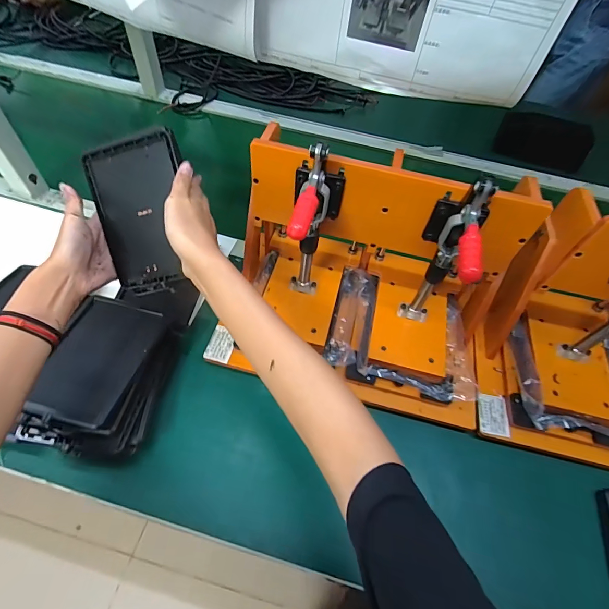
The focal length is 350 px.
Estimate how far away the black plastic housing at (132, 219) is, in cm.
43.2
